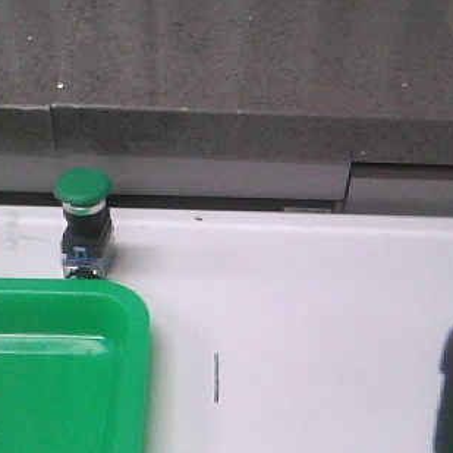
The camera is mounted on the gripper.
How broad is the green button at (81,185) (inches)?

1.4 in

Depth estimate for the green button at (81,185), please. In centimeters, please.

47.9 cm

